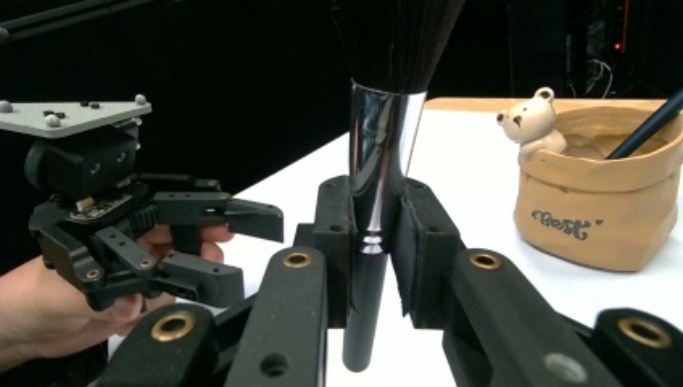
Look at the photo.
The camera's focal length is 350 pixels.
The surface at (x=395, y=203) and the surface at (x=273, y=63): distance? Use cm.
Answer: 116.3 centimeters.
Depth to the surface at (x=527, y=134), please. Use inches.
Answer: 7.7 inches.
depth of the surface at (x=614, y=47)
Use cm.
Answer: 156.0 centimeters.
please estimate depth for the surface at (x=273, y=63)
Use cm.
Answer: 114.5 centimeters.
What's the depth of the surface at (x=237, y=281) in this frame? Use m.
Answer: 0.177 meters.
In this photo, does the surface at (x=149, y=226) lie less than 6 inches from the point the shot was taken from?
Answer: No.
